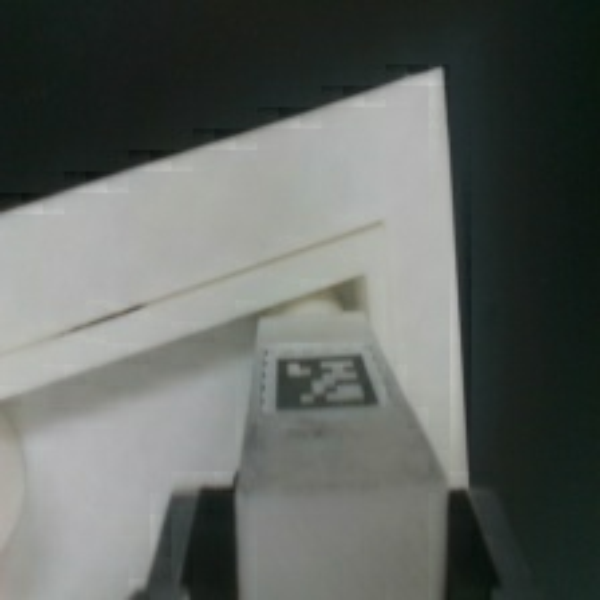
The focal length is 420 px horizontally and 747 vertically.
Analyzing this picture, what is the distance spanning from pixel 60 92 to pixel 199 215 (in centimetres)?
5.6

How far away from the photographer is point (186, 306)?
4.65 inches

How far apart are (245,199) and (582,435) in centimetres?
14.5

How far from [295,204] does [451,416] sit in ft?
0.197

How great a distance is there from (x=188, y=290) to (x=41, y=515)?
0.261ft

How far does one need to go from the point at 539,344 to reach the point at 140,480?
0.492 ft

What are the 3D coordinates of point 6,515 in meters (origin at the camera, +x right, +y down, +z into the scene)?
(-0.101, 0.042, 0.143)

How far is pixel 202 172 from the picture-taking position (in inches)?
4.47

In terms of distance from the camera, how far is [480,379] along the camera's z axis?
16.1 cm

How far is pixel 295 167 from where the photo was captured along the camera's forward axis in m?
0.116

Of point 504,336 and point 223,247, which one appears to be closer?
point 223,247

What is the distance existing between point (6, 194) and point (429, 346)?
0.135 m

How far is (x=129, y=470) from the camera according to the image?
0.149m

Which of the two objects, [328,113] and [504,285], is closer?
[328,113]

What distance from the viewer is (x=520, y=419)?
0.540 ft

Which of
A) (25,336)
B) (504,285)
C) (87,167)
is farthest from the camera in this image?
(504,285)

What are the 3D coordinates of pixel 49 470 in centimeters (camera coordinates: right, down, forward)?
(-8.7, 3.4, 14.6)

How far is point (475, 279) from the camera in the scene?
0.155 m

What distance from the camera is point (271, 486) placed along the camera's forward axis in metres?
0.063

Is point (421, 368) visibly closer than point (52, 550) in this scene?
Yes

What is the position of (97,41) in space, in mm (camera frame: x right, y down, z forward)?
(-64, -44, 132)

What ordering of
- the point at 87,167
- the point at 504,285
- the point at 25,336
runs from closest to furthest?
the point at 25,336
the point at 87,167
the point at 504,285

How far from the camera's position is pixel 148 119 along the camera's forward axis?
0.136 m
